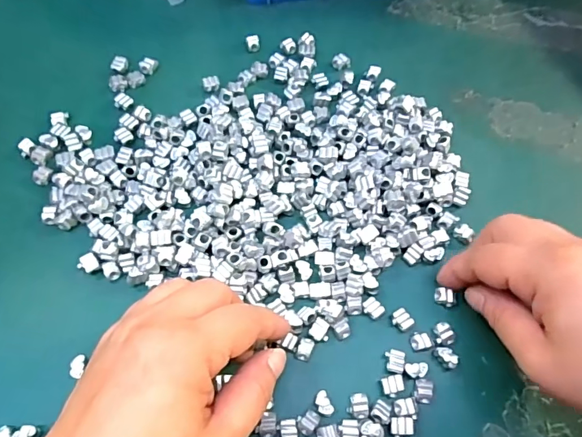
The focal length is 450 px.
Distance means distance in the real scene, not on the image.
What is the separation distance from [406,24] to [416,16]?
0.045 feet

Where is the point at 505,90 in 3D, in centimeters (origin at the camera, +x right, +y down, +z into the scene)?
(15.9, -9.5, 33.4)

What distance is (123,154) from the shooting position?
29.5 centimetres

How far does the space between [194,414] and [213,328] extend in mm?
34

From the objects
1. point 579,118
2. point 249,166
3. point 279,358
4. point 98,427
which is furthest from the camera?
point 579,118

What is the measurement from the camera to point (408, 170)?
0.956ft

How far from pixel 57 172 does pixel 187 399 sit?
188 mm

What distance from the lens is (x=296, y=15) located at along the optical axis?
14.05 inches

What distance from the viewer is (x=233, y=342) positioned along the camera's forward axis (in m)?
0.194

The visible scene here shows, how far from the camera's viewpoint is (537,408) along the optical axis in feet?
0.807

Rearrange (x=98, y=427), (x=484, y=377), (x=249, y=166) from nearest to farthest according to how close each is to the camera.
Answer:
(x=98, y=427)
(x=484, y=377)
(x=249, y=166)

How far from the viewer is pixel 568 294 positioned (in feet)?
0.628

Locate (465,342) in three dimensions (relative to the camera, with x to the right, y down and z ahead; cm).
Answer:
(10.0, 7.1, 25.8)

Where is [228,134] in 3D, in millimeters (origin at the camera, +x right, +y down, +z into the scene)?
(-41, -55, 295)

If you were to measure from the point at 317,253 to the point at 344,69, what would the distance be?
147 mm

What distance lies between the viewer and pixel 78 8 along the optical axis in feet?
1.170

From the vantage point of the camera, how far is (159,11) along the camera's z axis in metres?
0.359

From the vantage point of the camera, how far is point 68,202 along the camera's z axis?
0.913ft

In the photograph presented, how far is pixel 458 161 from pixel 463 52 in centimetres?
10.2

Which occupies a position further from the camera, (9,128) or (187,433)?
(9,128)

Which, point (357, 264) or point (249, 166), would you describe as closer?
point (357, 264)

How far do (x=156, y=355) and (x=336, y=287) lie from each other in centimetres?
11.9

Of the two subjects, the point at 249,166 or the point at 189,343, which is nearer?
the point at 189,343
